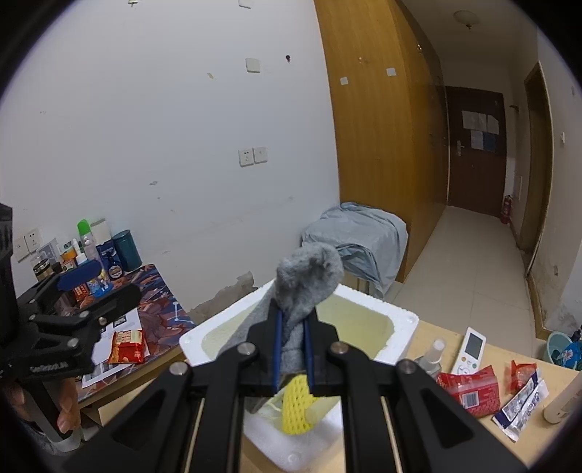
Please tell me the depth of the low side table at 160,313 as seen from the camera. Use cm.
Roughly 46.9 centimetres from the viewpoint.
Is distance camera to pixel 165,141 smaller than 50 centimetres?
no
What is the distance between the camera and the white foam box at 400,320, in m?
I'd say 0.186 metres.
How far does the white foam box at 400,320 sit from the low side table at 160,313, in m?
Roughly 0.523 metres in a straight line.
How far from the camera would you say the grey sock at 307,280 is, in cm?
About 10.7 centimetres.
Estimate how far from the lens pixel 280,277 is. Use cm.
Roughly 10.7 centimetres.
